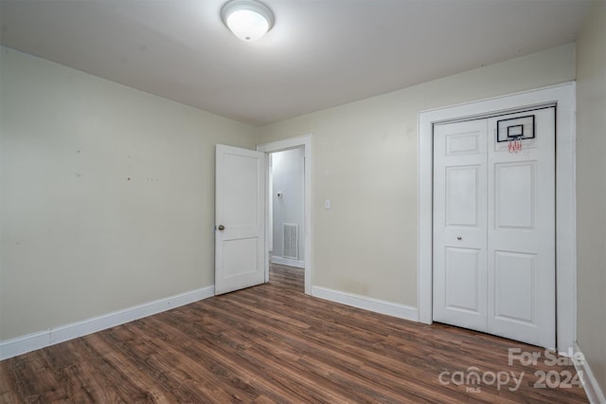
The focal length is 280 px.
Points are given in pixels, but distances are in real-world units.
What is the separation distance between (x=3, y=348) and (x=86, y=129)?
6.45 ft

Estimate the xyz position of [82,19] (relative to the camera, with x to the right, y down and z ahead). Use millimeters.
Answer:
(-1531, -1267, 1930)

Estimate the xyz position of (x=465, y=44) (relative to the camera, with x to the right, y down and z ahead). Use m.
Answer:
(1.31, -1.27, 2.23)

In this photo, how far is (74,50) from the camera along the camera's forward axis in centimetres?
231

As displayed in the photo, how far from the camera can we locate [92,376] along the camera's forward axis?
202cm

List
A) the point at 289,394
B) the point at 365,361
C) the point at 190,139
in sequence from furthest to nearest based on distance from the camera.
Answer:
the point at 190,139
the point at 365,361
the point at 289,394

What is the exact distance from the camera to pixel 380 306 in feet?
10.4

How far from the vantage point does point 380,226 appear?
10.6 ft

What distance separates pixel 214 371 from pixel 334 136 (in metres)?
2.84

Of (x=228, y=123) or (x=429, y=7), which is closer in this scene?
(x=429, y=7)

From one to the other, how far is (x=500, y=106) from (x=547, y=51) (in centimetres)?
50

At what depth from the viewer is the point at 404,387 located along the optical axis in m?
1.87

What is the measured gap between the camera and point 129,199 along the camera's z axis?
301cm

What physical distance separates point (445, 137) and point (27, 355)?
4250 millimetres

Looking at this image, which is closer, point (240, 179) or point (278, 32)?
point (278, 32)

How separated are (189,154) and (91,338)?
2.20 metres

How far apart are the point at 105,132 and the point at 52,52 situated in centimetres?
75

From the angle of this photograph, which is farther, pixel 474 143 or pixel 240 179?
pixel 240 179

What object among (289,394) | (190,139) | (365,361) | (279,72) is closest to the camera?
(289,394)

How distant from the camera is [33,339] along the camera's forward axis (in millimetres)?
2369

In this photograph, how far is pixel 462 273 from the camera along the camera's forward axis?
2764mm

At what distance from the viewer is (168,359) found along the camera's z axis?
2.21m

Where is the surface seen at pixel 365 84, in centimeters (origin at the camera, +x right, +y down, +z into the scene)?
(67, -125, 298)
